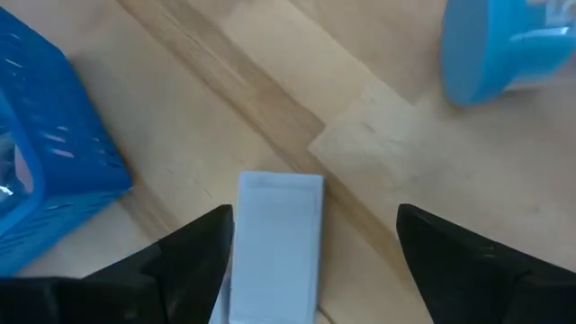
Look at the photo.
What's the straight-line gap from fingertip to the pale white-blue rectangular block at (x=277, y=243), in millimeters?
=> Approximately 19 mm.
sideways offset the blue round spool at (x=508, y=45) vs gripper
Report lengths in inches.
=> My estimate is 2.1 in right.
